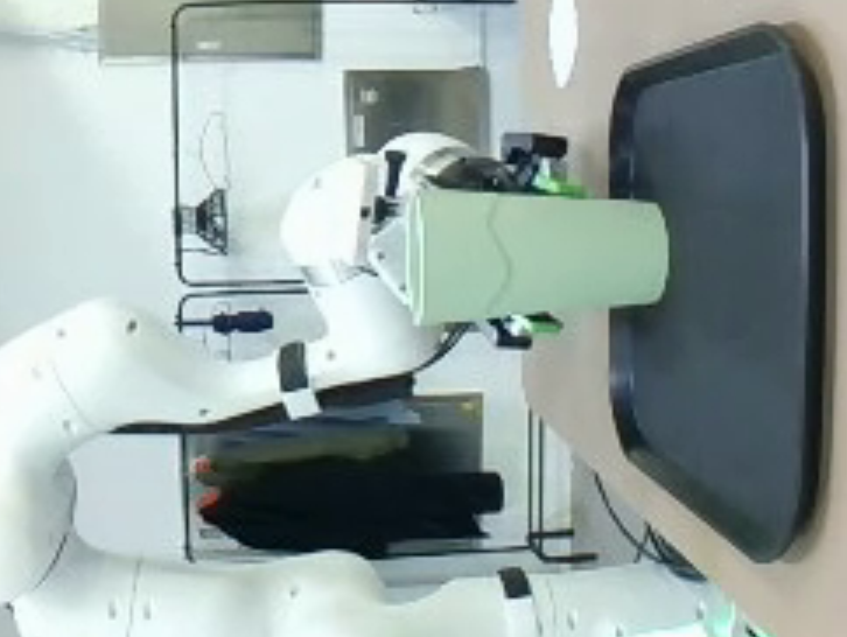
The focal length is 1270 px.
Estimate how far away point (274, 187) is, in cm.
440.0
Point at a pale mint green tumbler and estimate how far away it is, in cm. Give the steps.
Pixel: (491, 257)
Edges: (537, 197), (537, 313)
Apparent size = 313 - 197 = 116 px
Actual size ≈ 7.1 cm
Distance from the camera = focal length * actual size / apparent size = 1270 * 7.1 / 116 = 77.7 cm
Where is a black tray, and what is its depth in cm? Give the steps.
Pixel: (715, 127)
Edges: (717, 40), (717, 530)
Apparent size = 530 - 40 = 490 px
Actual size ≈ 26.3 cm
Distance from the camera = focal length * actual size / apparent size = 1270 * 26.3 / 490 = 68.2 cm
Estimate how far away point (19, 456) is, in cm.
103.3
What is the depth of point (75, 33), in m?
4.308
